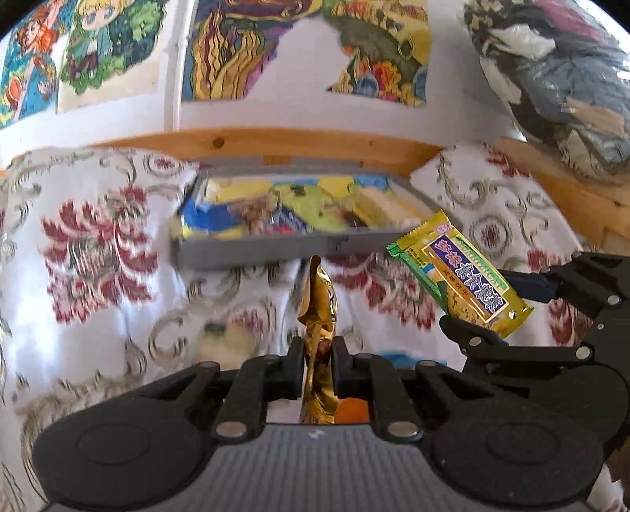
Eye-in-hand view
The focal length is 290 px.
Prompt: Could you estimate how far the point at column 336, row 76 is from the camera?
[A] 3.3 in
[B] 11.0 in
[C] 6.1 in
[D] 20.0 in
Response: D

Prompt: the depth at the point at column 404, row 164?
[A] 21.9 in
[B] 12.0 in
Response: A

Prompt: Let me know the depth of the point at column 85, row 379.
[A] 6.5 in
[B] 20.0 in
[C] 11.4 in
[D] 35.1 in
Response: A

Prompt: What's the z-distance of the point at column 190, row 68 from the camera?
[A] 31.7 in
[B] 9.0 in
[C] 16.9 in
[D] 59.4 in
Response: C

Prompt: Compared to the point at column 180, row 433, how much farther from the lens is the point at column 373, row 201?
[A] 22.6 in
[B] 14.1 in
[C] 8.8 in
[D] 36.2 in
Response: B

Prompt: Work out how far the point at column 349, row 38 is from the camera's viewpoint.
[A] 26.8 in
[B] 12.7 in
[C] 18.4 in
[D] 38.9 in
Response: C

